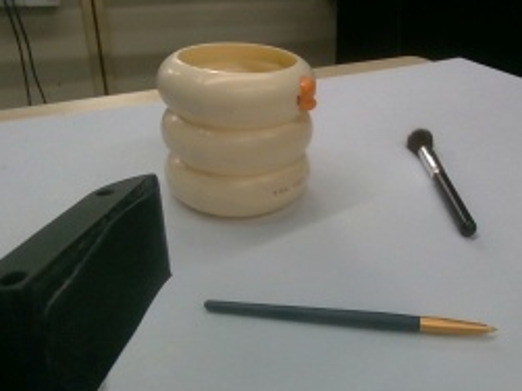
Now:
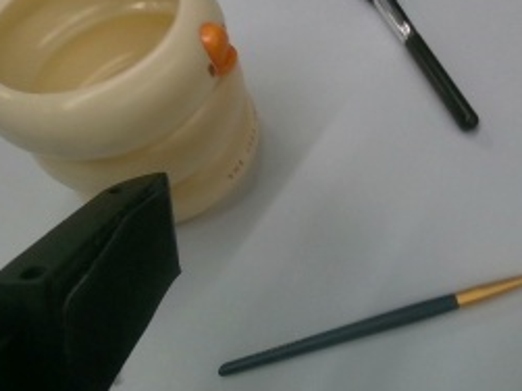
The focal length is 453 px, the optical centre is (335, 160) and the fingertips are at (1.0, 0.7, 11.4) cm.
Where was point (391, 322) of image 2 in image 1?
[357, 319]
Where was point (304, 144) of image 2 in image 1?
[335, 208]
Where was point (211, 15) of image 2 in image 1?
[310, 76]
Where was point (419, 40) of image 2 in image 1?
[444, 176]
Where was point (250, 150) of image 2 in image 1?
[296, 187]
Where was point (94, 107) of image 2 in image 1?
[220, 87]
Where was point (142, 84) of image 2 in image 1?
[256, 83]
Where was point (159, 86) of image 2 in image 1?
[265, 89]
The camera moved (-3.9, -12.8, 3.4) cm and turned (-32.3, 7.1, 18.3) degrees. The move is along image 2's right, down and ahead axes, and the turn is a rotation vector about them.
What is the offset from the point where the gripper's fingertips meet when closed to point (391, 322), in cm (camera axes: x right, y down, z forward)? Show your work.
Match in image 1: (357, 319)
Lens distortion: small
With the camera's turn undone = (357, 319) rotated by (32.3, -7.1, -18.3) degrees = (307, 54)
Disparity in y = 54 − 322 = -268 px
Pixels from centre = 54 − 160 = -106 px
Depth = (focal length × move down − pixels from centre × move ahead) ÷ disparity = (453 × (-12.8) − (-106) × 3.4) ÷ (-268) = (-5798.4 − (-360.4)) ÷ (-268) = -5438 ÷ (-268) = 20.3 cm
Right of the camera = (x − centre x) × depth ÷ focal length = (391 − 335) × 20.3 ÷ 453 = 2.5 cm
Down from the camera = (y − centre y) × depth ÷ focal length = (322 − 160) × 20.3 ÷ 453 = 7.3 cm
Offset = (right, down, depth) − fingertips = (2.5, 7.3, 20.3) − (1.0, 0.7, 11.4) = (1.5, 6.6, 8.9) cm
If I closed now, would that point be between the fingertips? no
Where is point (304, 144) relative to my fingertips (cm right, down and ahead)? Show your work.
Match in image 1: (335, 208)
Lens distortion: small
With the camera's turn undone = (335, 208) rotated by (32.3, -7.1, -18.3) degrees = (247, -52)
Disparity in y = -52 − 144 = -196 px
Pixels from centre = -52 − 160 = -212 px
Depth = (focal length × move down − pixels from centre × move ahead) ÷ disparity = (453 × (-12.8) − (-212) × 3.4) ÷ (-196) = (-5798.4 − (-720.8)) ÷ (-196) = -5077.6 ÷ (-196) = 25.9 cm
Right of the camera = (x − centre x) × depth ÷ focal length = (304 − 335) × 25.9 ÷ 453 = -1.8 cm
Down from the camera = (y − centre y) × depth ÷ focal length = (144 − 160) × 25.9 ÷ 453 = -0.9 cm
Offset = (right, down, depth) − fingertips = (-1.8, -0.9, 25.9) − (1.0, 0.7, 11.4) = (-2.8, -1.6, 14.5) cm
If I closed now, would that point be between the fingertips? no
